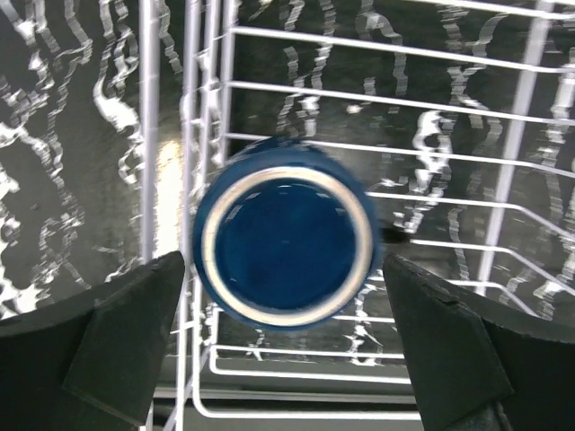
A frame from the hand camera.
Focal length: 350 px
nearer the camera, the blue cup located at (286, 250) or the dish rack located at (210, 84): The blue cup
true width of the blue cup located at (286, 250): 77 mm
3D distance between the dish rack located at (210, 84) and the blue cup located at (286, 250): 139 mm
